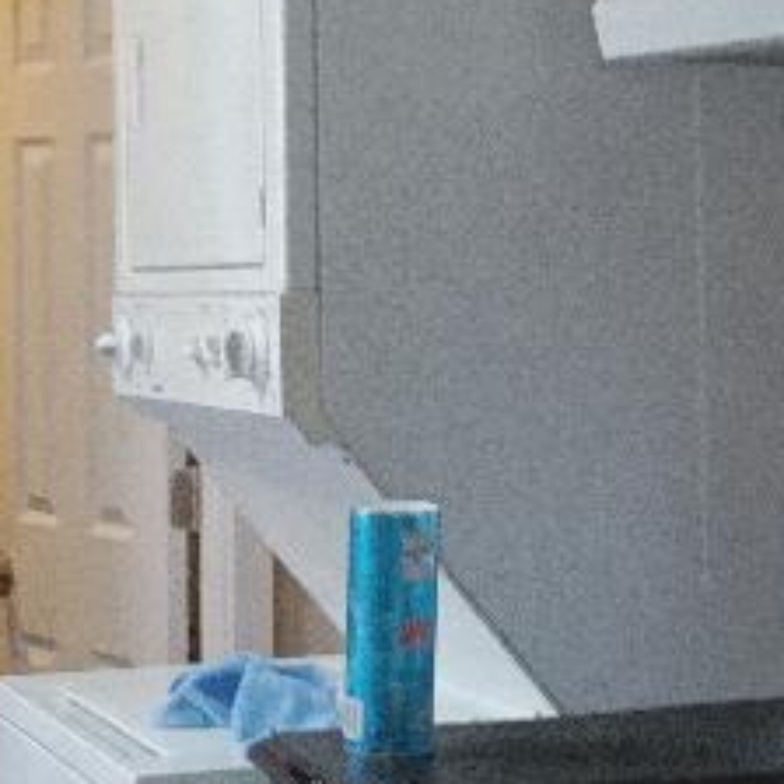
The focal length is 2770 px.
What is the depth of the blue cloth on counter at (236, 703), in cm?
288.3
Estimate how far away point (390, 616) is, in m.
2.338
